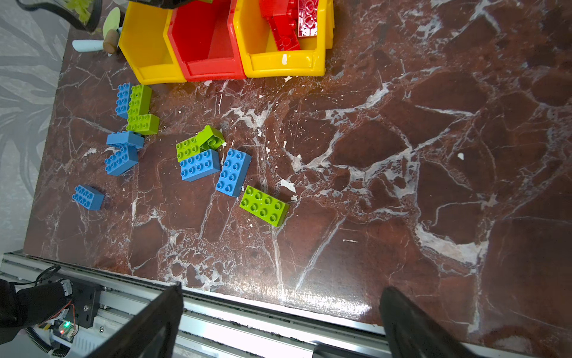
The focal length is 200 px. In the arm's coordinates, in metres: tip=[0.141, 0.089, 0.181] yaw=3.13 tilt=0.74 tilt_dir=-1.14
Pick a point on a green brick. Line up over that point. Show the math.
Green brick: pixel (265, 206)
Where the gripper would land: (327, 247)
Error right in the picture ≈ -0.079 m
Error up in the picture ≈ 0.049 m
Picture right, in the arm's axes = (cos(yaw), sin(yaw)) = (cos(3.13), sin(3.13)) = (-1.000, 0.012)
Picture up, in the arm's axes = (-sin(yaw), cos(yaw)) = (-0.012, -1.000)
Move = error right * picture right + error up * picture up = -0.079 * (-1.000, 0.012) + 0.049 * (-0.012, -1.000) = (0.078, -0.050) m
New position = tip + move = (0.141, 0.089) + (0.078, -0.050) = (0.219, 0.039) m
Distance to move = sqrt(0.078^2 + (-0.050)^2) = 0.093 m
Already lined up (within 0.02 m)? 0.093 >= 0.02, so no
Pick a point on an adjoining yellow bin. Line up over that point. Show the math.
Adjoining yellow bin: pixel (265, 61)
Where the gripper would land: (327, 247)
Error right in the picture ≈ -0.069 m
Error up in the picture ≈ 0.239 m
Picture right, in the arm's axes = (cos(yaw), sin(yaw)) = (cos(3.13), sin(3.13)) = (-1.000, 0.012)
Picture up, in the arm's axes = (-sin(yaw), cos(yaw)) = (-0.012, -1.000)
Move = error right * picture right + error up * picture up = -0.069 * (-1.000, 0.012) + 0.239 * (-0.012, -1.000) = (0.066, -0.240) m
New position = tip + move = (0.141, 0.089) + (0.066, -0.240) = (0.207, -0.151) m
Distance to move = sqrt(0.066^2 + (-0.240)^2) = 0.249 m
Already lined up (within 0.02 m)? 0.249 >= 0.02, so no
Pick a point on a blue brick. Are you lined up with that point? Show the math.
Blue brick: pixel (235, 167)
Where the gripper would land: (327, 247)
Error right in the picture ≈ -0.127 m
Error up in the picture ≈ 0.106 m
Picture right, in the arm's axes = (cos(yaw), sin(yaw)) = (cos(3.13), sin(3.13)) = (-1.000, 0.012)
Picture up, in the arm's axes = (-sin(yaw), cos(yaw)) = (-0.012, -1.000)
Move = error right * picture right + error up * picture up = -0.127 * (-1.000, 0.012) + 0.106 * (-0.012, -1.000) = (0.126, -0.108) m
New position = tip + move = (0.141, 0.089) + (0.126, -0.108) = (0.267, -0.019) m
Distance to move = sqrt(0.126^2 + (-0.108)^2) = 0.166 m
Lined up (within 0.02 m)? 0.166 >= 0.02, so no
